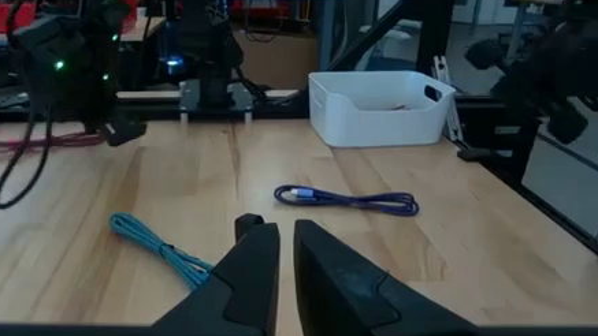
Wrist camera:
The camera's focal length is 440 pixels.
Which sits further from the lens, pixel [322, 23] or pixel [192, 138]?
pixel [322, 23]
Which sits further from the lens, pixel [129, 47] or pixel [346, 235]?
pixel [129, 47]
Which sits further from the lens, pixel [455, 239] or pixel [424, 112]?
pixel [424, 112]
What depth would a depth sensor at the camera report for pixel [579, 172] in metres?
2.727
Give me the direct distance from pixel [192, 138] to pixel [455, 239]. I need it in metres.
0.399
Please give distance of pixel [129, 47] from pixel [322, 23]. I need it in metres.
0.988
